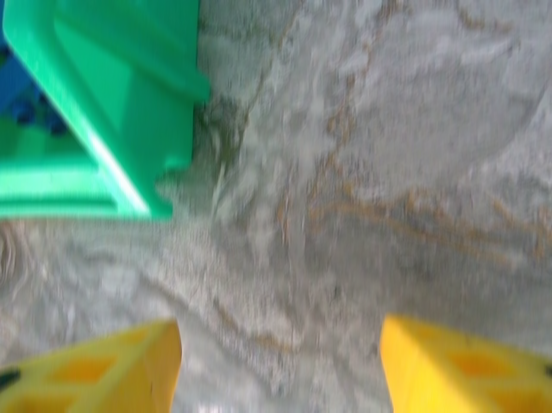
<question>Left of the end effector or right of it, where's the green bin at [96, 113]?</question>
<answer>Pretty sure it's left.</answer>
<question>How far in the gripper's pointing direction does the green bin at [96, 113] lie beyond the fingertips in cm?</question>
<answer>That'd be 2.5 centimeters.</answer>
